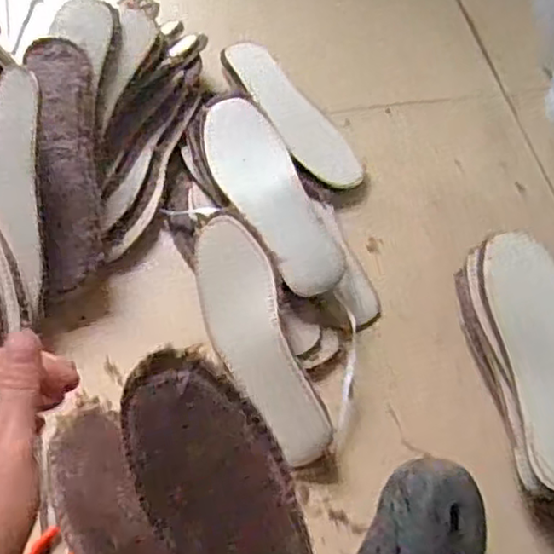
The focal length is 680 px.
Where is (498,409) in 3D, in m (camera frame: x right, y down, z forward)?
(0.213, 0.127, 0.672)

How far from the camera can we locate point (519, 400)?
0.628 metres

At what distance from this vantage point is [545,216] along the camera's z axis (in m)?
0.784

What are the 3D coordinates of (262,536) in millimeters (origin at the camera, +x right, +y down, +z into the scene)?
(-8, 141, 376)

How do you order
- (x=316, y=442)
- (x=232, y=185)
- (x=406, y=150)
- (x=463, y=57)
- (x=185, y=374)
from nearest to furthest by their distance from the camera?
(x=185, y=374) → (x=316, y=442) → (x=232, y=185) → (x=406, y=150) → (x=463, y=57)

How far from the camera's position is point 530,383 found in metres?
0.623

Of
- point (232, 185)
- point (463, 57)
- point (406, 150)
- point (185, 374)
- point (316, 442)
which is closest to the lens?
point (185, 374)

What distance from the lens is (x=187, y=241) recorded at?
28.39 inches

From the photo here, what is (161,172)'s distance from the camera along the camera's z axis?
2.403 feet

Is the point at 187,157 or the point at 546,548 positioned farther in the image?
the point at 187,157

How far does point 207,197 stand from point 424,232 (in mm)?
243

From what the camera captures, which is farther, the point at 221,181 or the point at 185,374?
the point at 221,181

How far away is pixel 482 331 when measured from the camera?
668mm

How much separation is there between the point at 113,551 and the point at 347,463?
0.269 m

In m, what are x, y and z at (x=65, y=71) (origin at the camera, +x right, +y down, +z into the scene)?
(-0.200, -0.195, 0.630)

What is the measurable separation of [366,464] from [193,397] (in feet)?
1.056

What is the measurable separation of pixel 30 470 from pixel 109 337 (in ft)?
1.298

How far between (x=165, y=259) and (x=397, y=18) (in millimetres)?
486

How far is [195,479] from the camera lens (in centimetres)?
37.5

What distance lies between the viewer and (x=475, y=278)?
681 millimetres

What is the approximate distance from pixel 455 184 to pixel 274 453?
52.1cm

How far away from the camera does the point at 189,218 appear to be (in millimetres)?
722

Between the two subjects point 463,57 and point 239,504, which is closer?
point 239,504
